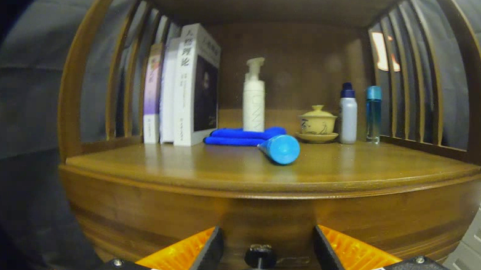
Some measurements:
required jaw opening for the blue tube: 38 mm
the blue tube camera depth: 211 mm
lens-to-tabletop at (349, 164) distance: 207 mm
